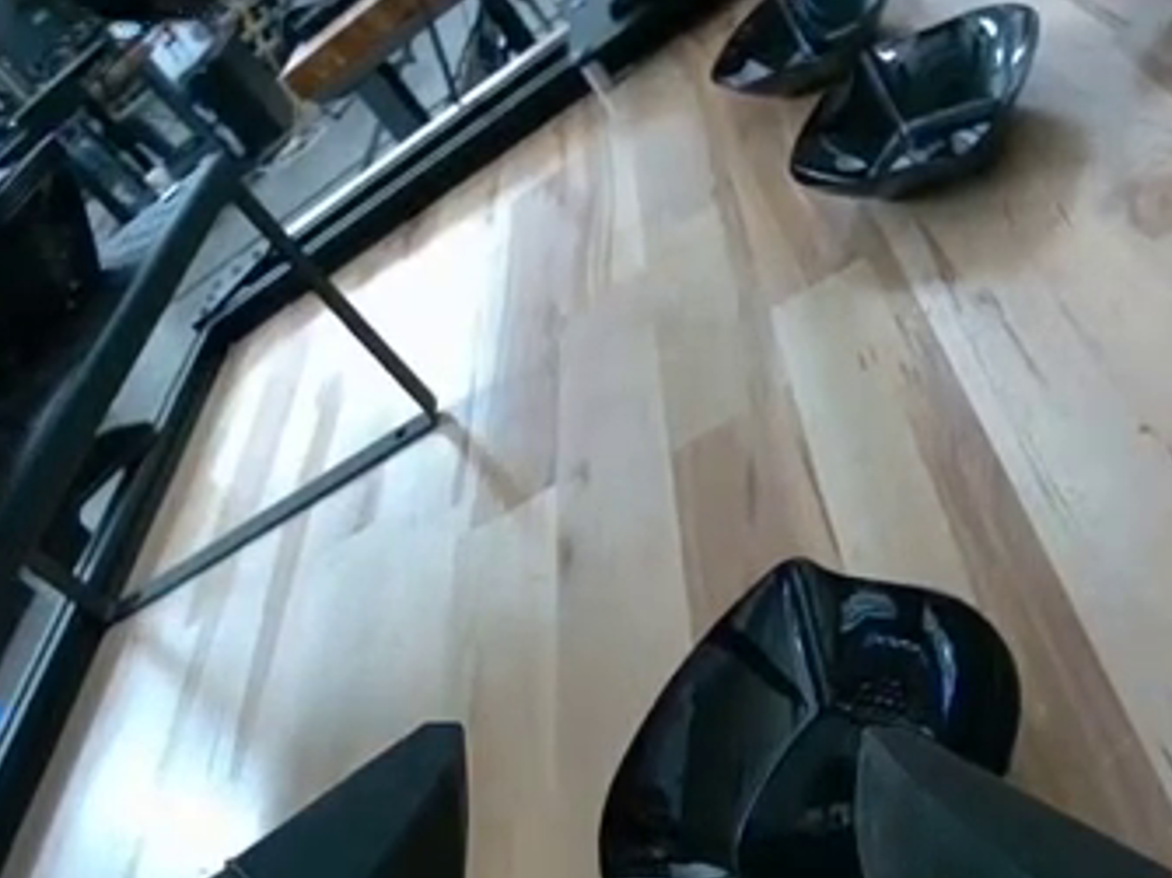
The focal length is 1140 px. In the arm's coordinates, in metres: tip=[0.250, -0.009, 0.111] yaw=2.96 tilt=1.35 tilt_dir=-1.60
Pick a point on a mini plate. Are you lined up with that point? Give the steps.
Mini plate: pixel (802, 795)
Going straight down, the gripper lands: below the image
Offset right in the image ≈ -0.022 m
Offset up in the image ≈ 0.092 m
Image right, in the arm's axes = (cos(yaw), sin(yaw)) = (cos(2.96), sin(2.96)) = (-0.984, 0.181)
Image up, in the arm's axes = (-sin(yaw), cos(yaw)) = (-0.181, -0.984)
Move = offset right * image right + offset up * image up = -0.022 * (-0.984, 0.181) + 0.092 * (-0.181, -0.984) = (0.005, -0.095) m
Target = tip + move = (0.250, -0.009) + (0.005, -0.095) = (0.255, -0.104) m
Distance to move = sqrt(0.005^2 + (-0.095)^2) = 0.095 m
Lined up (within 0.02 m)? 0.095 >= 0.02, so no
